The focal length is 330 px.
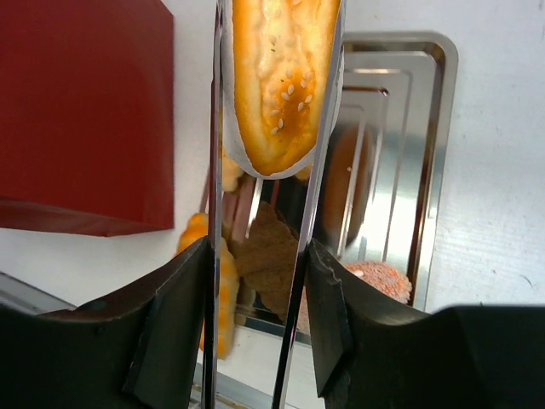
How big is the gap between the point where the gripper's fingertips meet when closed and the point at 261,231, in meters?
0.194

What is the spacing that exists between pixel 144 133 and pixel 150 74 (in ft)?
0.258

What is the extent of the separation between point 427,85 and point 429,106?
0.025 meters

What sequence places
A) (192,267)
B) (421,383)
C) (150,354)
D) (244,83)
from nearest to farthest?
1. (421,383)
2. (150,354)
3. (192,267)
4. (244,83)

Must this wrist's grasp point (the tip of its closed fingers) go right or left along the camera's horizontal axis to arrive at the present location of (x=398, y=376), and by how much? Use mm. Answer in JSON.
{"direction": "right", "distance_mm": 25}

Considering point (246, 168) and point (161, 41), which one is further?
point (161, 41)

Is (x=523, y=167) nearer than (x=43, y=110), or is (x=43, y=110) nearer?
(x=43, y=110)

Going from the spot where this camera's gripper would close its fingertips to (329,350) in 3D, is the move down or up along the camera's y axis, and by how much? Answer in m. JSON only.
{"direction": "down", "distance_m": 0.020}

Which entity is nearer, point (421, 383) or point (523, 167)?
point (421, 383)

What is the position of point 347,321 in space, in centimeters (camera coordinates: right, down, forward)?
(1.5, 2.3, 6.7)

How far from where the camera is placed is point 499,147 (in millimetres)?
325

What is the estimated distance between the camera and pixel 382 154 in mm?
358

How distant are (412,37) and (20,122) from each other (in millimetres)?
379

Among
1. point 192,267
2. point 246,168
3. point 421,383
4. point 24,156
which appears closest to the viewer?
point 421,383

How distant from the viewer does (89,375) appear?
0.055m

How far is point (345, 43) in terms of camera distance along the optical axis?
388 millimetres

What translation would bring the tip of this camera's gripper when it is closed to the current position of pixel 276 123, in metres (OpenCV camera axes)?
(0.008, -0.059, 0.014)

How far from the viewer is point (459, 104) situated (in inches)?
13.51

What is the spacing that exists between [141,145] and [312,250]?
30.1cm

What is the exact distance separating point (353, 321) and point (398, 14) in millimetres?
421

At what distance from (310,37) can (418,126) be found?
0.232 m

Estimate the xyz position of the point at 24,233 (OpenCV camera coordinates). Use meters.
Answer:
(-0.379, 0.037, 0.502)

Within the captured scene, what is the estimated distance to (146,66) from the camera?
388 mm

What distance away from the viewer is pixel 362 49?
38.4 centimetres

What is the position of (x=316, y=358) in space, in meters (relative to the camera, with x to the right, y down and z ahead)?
(0.014, 0.050, 0.111)

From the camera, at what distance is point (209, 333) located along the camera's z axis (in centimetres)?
13.6

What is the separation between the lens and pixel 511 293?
301mm
